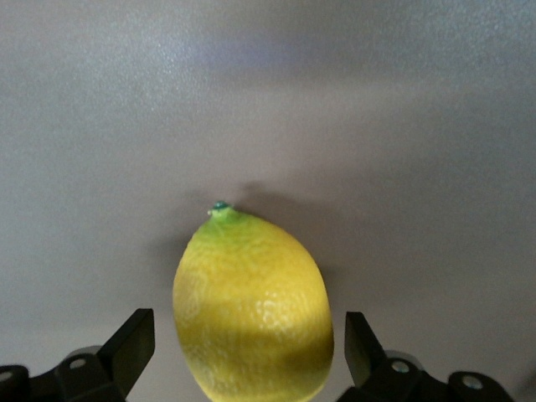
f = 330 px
- claw alignment to the lemon at <251, 311>: right by 0.4cm, up by 3.2cm
